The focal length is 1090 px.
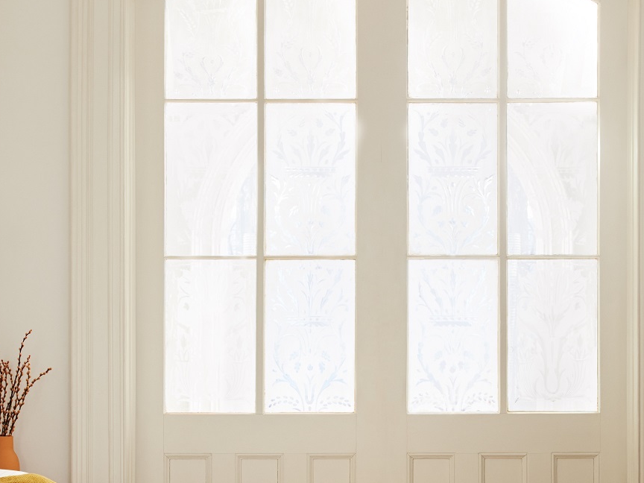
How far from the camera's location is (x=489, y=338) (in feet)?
15.3

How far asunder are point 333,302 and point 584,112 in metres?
1.37

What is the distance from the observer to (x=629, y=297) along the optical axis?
4.60m

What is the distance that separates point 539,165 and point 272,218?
3.88 feet

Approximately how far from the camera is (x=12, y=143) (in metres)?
4.71

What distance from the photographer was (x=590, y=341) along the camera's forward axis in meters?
4.65

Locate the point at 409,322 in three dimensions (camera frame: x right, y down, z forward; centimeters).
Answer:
(38, 35, 466)

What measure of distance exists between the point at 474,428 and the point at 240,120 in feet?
5.49

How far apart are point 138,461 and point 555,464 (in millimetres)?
1796

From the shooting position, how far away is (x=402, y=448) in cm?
457

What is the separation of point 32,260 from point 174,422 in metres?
0.91

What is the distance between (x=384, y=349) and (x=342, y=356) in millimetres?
183

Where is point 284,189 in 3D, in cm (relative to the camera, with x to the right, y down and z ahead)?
(-16, -22, 476)

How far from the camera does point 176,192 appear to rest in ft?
15.7

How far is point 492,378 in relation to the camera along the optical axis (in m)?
4.62

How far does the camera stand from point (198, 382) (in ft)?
15.3

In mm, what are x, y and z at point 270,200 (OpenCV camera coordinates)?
(-221, -172, 4750)

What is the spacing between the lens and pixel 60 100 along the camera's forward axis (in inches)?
186
